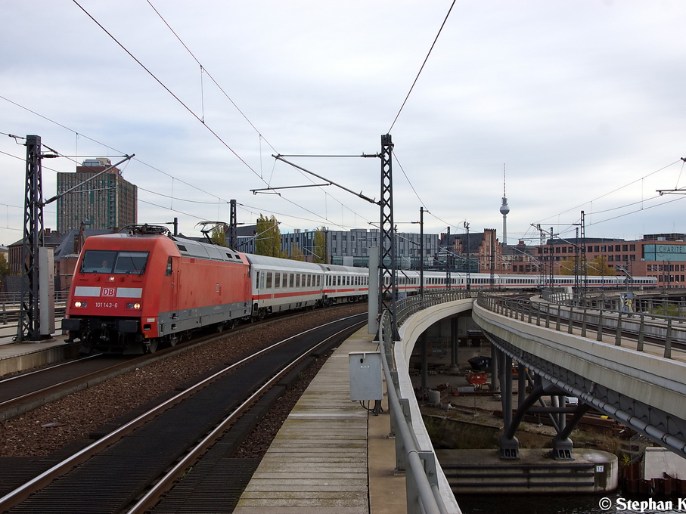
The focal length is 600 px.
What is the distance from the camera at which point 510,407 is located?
30.8 meters

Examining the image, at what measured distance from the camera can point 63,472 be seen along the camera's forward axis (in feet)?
24.4

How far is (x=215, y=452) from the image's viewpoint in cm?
820

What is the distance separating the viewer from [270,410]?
37.1 feet

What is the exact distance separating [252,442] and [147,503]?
279cm

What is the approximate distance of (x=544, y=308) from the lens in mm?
33444

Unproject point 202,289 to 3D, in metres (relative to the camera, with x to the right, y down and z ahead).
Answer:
(-5.13, 1.21, 21.95)

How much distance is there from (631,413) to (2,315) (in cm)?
2525

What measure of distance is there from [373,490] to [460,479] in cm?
2426

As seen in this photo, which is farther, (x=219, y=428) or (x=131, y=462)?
(x=219, y=428)

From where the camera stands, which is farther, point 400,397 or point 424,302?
point 424,302

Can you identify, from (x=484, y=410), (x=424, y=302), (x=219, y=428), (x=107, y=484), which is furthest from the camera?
(x=484, y=410)

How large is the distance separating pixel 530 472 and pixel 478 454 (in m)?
2.85

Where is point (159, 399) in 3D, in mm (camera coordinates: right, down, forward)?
(-3641, 2840, 11971)

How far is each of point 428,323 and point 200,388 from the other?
20.3 metres

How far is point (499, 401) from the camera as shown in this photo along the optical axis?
4939cm

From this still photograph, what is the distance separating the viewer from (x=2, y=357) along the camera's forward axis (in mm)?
15516

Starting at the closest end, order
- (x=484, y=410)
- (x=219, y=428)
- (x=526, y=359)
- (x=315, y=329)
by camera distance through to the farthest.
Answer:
1. (x=219, y=428)
2. (x=526, y=359)
3. (x=315, y=329)
4. (x=484, y=410)

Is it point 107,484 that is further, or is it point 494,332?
point 494,332

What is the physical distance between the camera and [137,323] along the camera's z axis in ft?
56.8

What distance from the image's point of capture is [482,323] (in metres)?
35.9

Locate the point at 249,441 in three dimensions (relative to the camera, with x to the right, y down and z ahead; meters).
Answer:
(-1.41, 2.80, 9.09)

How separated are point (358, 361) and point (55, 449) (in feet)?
15.0
